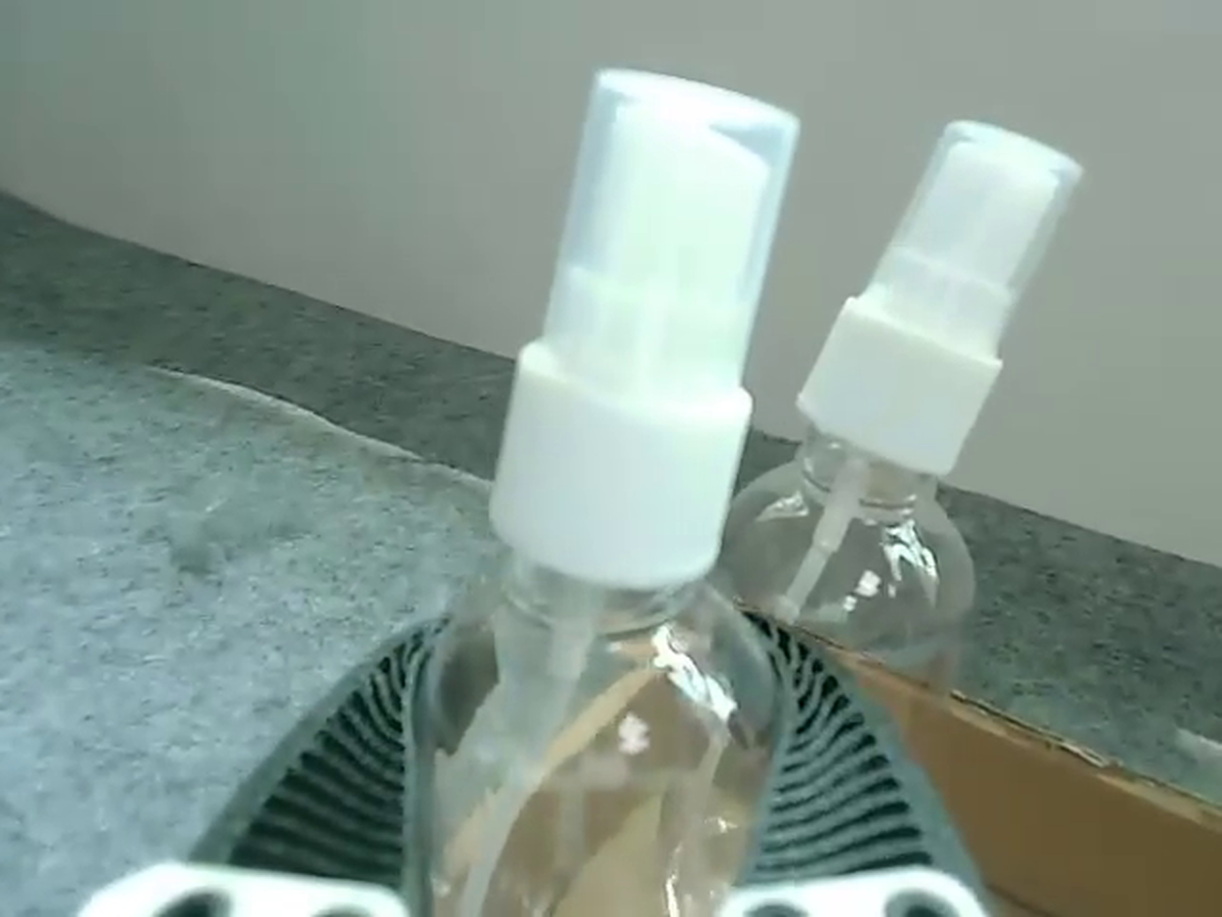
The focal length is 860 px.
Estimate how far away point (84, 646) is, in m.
0.221
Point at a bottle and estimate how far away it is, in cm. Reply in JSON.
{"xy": [842, 545], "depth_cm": 12.2}
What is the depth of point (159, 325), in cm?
39.5
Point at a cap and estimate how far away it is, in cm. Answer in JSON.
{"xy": [905, 371], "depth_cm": 10.8}
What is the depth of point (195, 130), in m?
0.437
